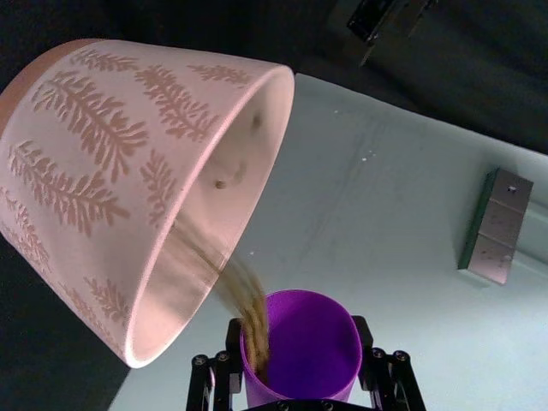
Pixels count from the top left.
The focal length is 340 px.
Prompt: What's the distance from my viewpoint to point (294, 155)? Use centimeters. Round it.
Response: 81 cm.

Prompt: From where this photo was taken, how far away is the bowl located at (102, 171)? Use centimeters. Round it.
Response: 9 cm.

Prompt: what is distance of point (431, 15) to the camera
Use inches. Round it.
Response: 27 in.

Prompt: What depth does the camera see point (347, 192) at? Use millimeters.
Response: 787 mm.

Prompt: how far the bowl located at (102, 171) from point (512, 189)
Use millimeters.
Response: 897 mm.

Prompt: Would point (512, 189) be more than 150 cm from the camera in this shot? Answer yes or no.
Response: No.

